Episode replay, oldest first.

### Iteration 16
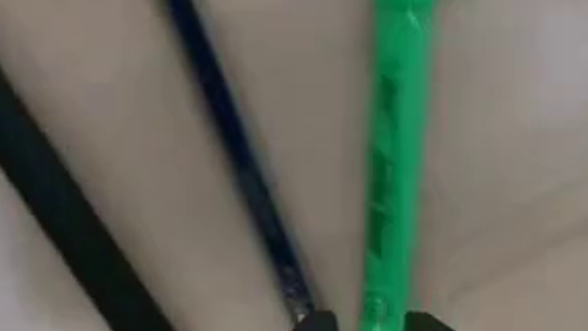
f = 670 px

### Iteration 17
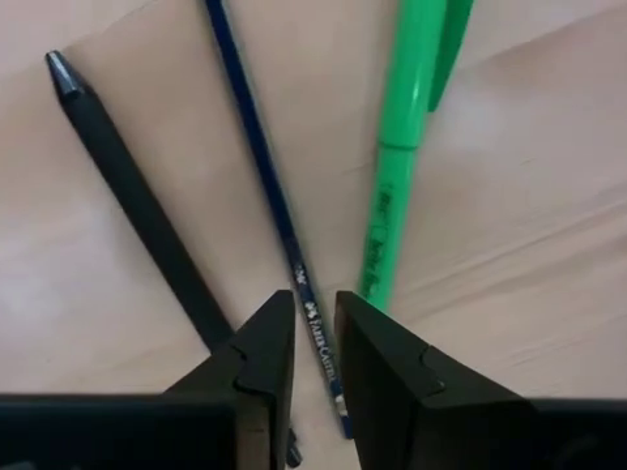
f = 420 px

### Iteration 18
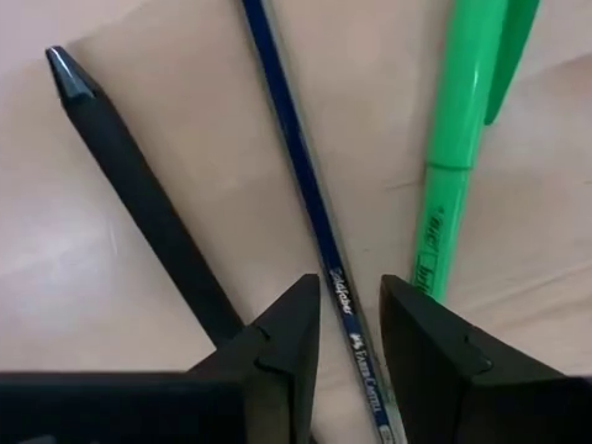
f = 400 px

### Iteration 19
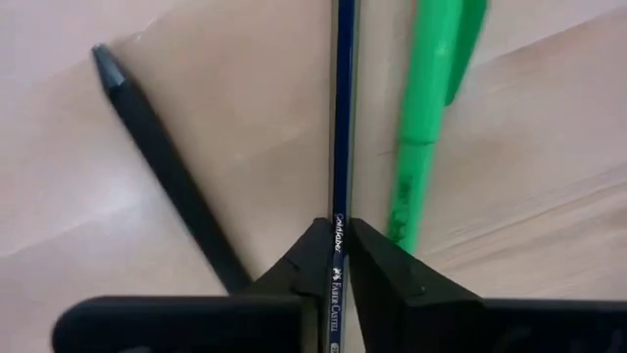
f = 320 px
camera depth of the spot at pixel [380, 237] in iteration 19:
8.8 cm
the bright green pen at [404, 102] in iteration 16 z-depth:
11.8 cm
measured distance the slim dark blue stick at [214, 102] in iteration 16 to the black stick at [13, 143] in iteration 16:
3.7 cm
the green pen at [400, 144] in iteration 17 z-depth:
11.3 cm
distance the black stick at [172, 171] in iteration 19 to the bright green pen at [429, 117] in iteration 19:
7.7 cm
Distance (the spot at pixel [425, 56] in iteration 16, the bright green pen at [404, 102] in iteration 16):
0.9 cm
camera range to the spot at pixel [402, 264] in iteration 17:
13.3 cm
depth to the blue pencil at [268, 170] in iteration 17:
12.0 cm
